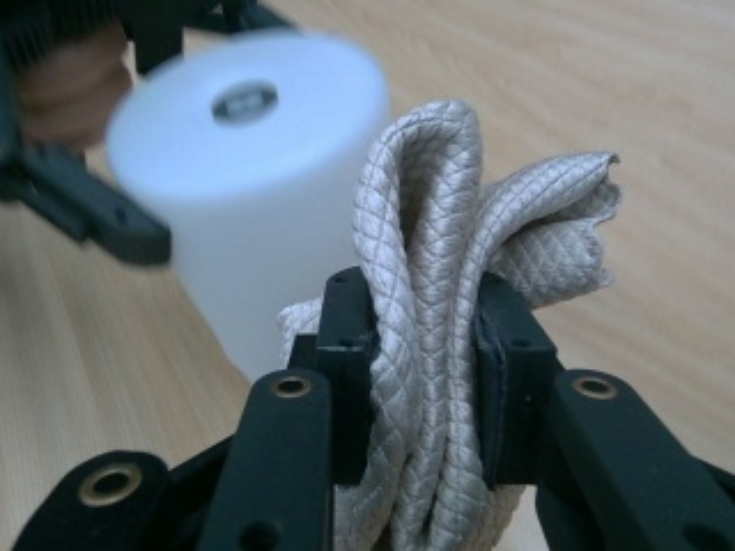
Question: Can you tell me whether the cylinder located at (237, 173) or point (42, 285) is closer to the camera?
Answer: The cylinder located at (237, 173).

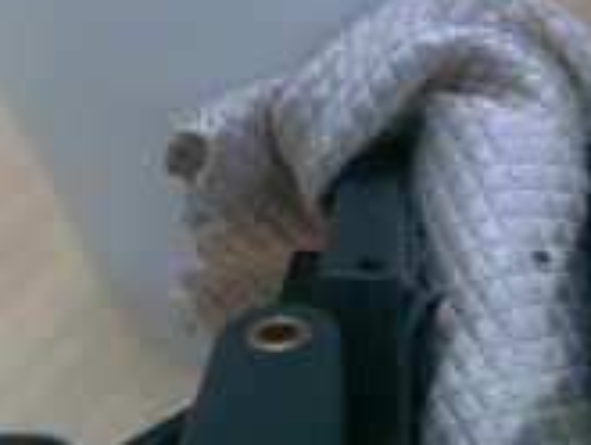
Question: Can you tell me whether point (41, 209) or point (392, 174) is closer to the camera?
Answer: Point (392, 174).

